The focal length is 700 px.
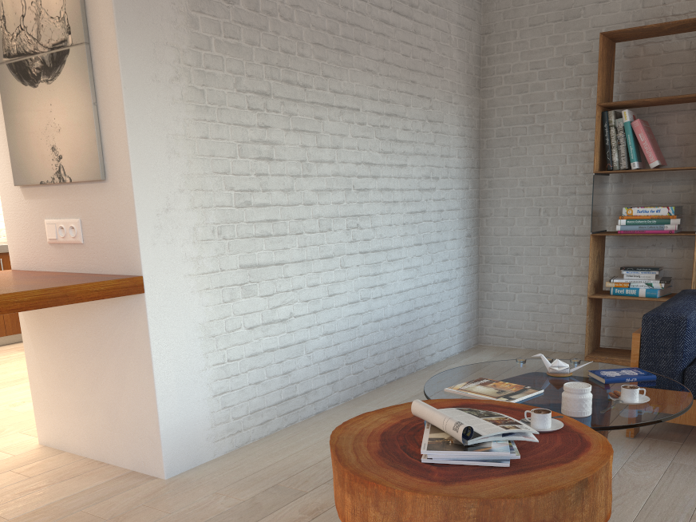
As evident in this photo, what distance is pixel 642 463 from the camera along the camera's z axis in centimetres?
301

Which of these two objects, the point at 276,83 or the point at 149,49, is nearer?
the point at 149,49

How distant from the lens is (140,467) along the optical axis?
3.15 metres

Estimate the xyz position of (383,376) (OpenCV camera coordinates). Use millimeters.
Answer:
(234, 758, 4544)

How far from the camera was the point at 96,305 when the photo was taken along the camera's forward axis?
126 inches

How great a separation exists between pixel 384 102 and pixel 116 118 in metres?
1.95

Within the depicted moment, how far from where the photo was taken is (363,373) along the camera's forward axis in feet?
14.3

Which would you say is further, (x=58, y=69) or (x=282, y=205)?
(x=282, y=205)

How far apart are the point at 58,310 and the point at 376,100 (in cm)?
222

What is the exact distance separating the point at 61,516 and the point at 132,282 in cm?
99

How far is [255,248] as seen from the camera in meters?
3.54

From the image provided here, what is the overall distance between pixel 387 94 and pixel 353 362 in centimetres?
166

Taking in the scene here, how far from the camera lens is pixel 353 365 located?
4.26 meters

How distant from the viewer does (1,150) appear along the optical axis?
11.4 feet

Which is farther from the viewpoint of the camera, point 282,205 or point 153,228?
point 282,205

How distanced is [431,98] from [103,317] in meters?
2.80

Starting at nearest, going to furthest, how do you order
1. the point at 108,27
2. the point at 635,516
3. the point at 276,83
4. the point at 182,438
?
the point at 635,516
the point at 108,27
the point at 182,438
the point at 276,83

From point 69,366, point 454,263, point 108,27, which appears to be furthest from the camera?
point 454,263

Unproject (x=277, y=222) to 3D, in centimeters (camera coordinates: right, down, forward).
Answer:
(-36, -19, 367)

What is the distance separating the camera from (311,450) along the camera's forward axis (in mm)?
3356

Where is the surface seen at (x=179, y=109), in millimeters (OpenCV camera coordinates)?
(-718, -634, 3155)

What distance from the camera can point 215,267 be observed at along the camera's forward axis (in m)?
3.32

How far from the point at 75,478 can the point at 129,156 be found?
146cm
